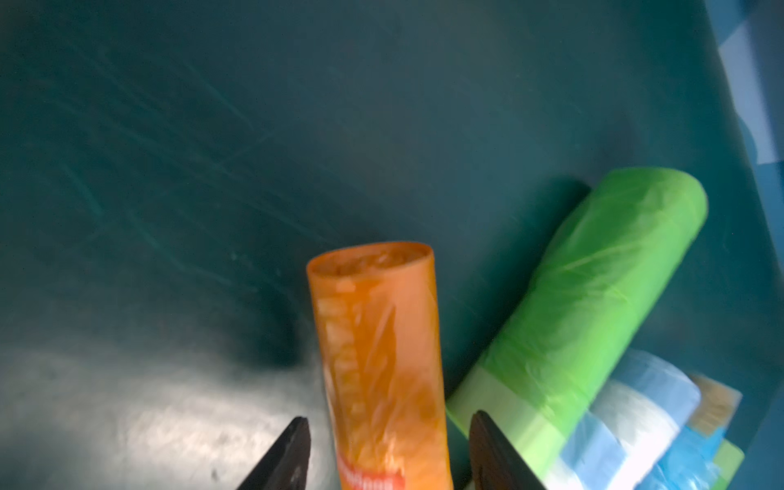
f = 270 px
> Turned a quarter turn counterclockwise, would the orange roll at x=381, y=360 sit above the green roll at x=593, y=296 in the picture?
no
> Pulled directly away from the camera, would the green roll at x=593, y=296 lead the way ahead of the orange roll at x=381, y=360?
yes
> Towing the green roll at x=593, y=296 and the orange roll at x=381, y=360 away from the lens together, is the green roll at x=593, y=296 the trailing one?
no
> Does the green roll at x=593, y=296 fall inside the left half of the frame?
no
